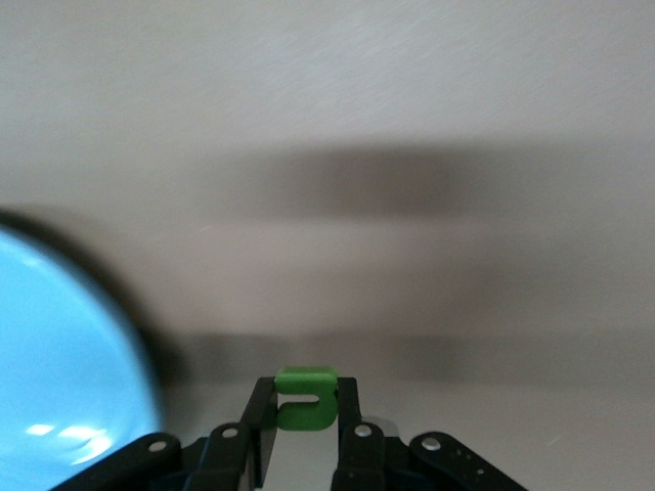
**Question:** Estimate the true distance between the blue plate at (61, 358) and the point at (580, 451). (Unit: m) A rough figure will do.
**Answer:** 0.27 m

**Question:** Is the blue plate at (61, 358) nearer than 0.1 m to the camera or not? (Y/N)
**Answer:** N

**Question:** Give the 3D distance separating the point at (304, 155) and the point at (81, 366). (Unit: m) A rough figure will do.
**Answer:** 0.16 m

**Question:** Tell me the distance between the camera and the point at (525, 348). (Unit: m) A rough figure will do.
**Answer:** 0.18 m

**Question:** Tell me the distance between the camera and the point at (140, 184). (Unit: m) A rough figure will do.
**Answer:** 0.18 m

